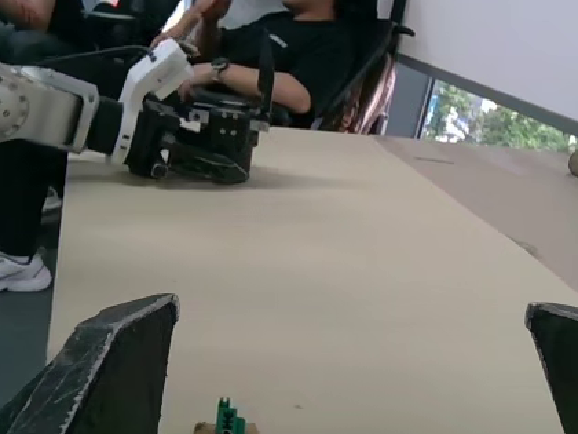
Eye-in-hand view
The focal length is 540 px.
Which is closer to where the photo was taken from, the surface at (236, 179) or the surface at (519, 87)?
surface at (236, 179)
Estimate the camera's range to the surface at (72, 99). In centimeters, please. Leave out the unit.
43.5
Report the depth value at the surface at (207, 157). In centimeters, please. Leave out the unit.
48.1
